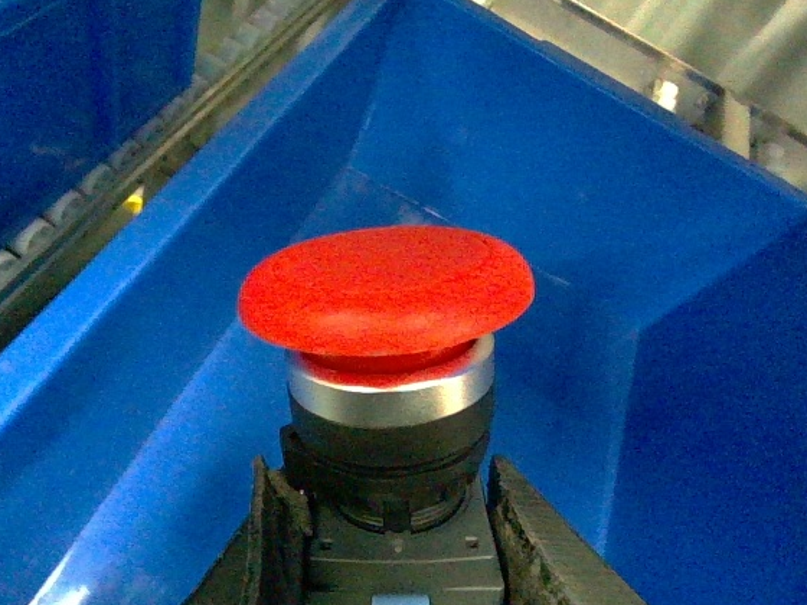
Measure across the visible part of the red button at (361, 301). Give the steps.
Real span ~ 4.1 cm
Endpoints: (241, 317), (532, 280)
Apparent span = sqrt((532 - 241)**2 + (317 - 280)**2) = 293 px
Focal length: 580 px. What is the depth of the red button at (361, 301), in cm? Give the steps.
Distance = focal length * real span / apparent span = 580 * 4.1 / 293 = 8.1 cm
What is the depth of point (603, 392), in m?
0.475
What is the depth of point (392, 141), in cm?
48.7
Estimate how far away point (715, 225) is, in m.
0.429
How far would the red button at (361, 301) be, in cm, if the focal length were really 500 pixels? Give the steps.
Distance = focal length * real span / apparent span = 500 * 4.1 / 293 = 7.0 cm
